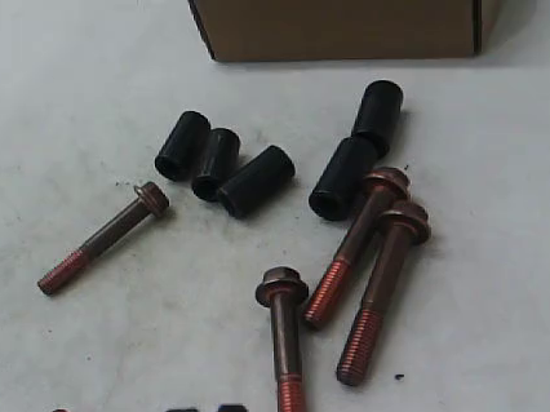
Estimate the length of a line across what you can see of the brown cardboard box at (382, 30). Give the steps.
True span ≈ 14.8 cm
Endpoints: (202, 30), (488, 30)
Span in pixels = 488 − 202 = 286 px
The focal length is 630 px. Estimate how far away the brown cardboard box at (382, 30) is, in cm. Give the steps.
Depth = focal length × true span ÷ span in pixels = 630 × 14.8 ÷ 286 = 32.6 cm
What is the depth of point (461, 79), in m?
0.301
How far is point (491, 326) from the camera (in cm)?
21.8
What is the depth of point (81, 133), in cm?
37.6
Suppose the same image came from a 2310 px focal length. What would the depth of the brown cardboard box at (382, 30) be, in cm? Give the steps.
Depth = focal length × true span ÷ span in pixels = 2310 × 14.8 ÷ 286 = 119.5 cm
